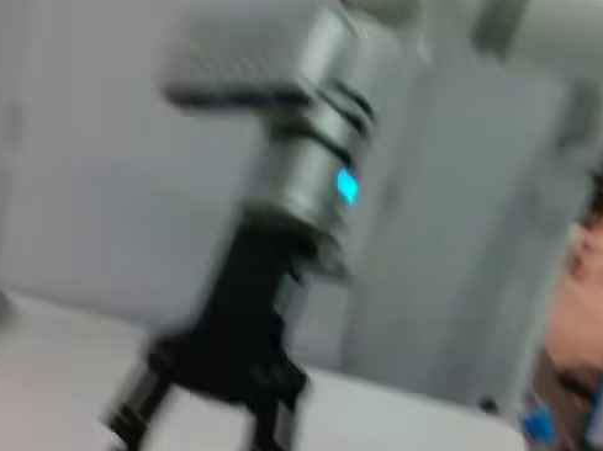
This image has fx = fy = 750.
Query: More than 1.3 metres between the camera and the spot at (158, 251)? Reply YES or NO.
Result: NO
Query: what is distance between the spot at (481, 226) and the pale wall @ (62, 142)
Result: 0.467 metres
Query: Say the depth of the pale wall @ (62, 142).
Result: 0.792 metres
